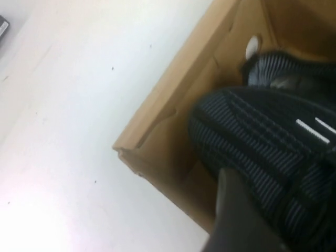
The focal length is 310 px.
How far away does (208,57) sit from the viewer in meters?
0.295

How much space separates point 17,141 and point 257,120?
1.523 ft

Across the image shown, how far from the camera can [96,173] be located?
1.448 feet

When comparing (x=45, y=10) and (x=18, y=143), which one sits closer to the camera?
(x=18, y=143)

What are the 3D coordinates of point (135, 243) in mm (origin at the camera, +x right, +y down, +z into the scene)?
(-33, 133, 368)

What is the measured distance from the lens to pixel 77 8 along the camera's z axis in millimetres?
654

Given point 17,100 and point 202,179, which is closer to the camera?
point 202,179

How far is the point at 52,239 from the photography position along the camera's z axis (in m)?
0.433

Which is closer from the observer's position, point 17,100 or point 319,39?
point 319,39

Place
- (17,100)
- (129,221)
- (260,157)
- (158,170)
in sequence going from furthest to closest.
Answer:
(17,100)
(129,221)
(158,170)
(260,157)

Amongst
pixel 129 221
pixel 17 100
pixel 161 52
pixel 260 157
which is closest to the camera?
pixel 260 157

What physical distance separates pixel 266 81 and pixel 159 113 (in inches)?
3.89

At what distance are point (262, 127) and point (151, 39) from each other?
31.7cm

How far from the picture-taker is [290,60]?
26.6 centimetres

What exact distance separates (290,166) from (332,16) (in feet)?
0.494

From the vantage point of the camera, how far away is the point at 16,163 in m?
0.540

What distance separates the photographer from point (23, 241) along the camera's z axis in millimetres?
459

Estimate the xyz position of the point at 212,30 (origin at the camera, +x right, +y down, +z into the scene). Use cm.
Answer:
(4.4, -8.9, 28.4)

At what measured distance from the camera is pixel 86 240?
1.324 ft

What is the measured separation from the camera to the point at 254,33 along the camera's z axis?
332 mm

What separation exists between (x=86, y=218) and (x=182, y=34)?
29.6 centimetres

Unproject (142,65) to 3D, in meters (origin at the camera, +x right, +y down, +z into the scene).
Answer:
(-0.032, -0.099, 0.489)

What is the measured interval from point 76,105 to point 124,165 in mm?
165
